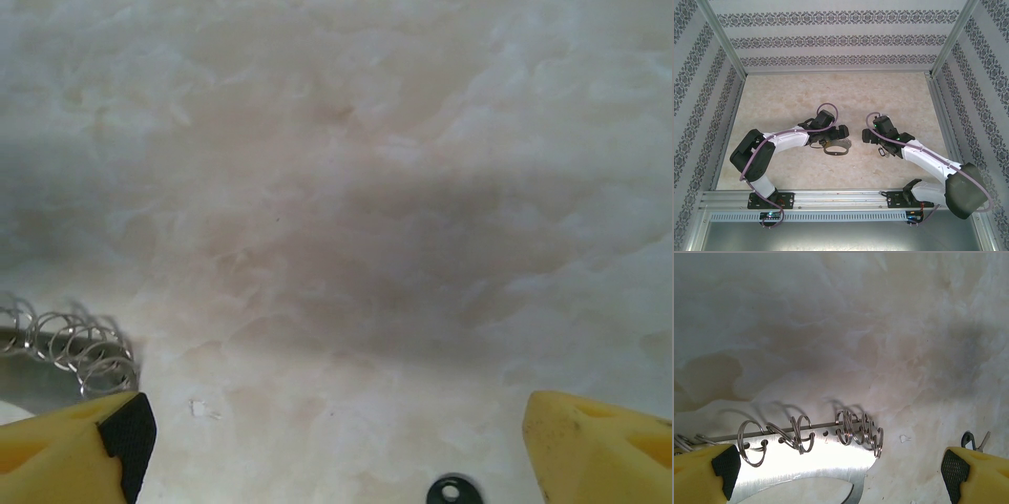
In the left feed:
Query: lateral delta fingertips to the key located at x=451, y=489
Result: Approximately 45 millimeters right.
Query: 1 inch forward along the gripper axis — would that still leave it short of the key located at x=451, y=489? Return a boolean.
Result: true
